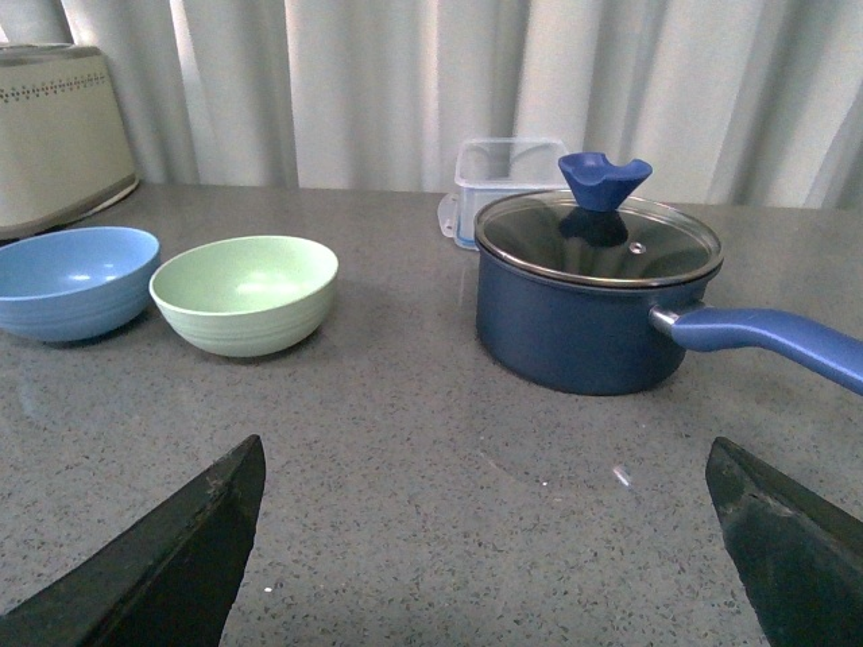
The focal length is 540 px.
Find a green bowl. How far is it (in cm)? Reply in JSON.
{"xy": [240, 297], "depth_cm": 45.5}
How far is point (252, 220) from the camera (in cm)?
66.0
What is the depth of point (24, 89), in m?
0.561
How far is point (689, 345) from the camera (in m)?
0.309
